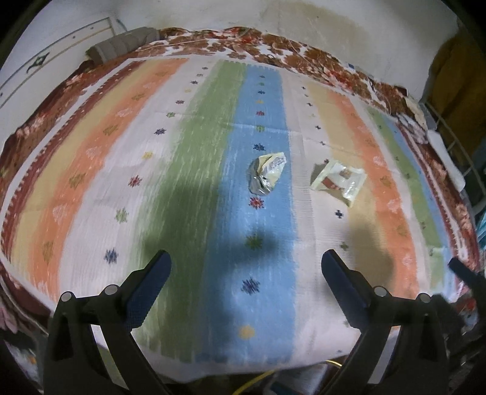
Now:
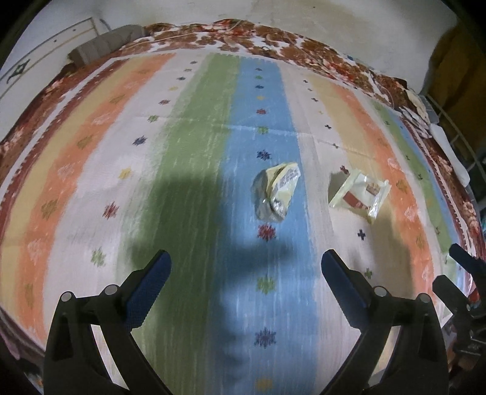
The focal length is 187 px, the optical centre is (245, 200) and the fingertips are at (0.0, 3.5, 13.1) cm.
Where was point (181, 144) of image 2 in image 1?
[194, 135]
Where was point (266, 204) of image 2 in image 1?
[257, 180]
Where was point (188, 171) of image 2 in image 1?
[198, 155]
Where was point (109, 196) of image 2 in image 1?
[134, 171]
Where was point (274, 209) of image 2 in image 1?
[262, 184]
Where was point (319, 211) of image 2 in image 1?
[301, 192]
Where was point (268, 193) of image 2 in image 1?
[259, 172]
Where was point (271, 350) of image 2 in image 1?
[255, 298]
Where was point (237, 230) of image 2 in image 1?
[233, 200]
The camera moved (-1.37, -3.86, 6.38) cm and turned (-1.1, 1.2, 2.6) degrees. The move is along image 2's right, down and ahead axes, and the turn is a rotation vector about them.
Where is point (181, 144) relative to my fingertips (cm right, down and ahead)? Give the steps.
Match in image 1: (194, 135)
Lens distortion: too large to triangulate
Depth by eye: about 25.3 cm
Right of the camera: about -9.5 cm
Down from the camera: about -8.3 cm
Offset = (right, down, depth) - fingertips = (-9.5, -8.3, 25.3) - (0.0, 3.5, 13.1) = (-9.5, -11.8, 12.2) cm
Between the fingers? no
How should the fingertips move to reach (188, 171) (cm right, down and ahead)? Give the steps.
Match in image 1: (198, 155)
Lens distortion: too large to triangulate
Depth by eye: about 23.2 cm
Right of the camera: about -7.5 cm
Down from the camera: about -3.8 cm
Offset = (right, down, depth) - fingertips = (-7.5, -3.8, 23.2) - (0.0, 3.5, 13.1) = (-7.5, -7.3, 10.1) cm
Between the fingers? no
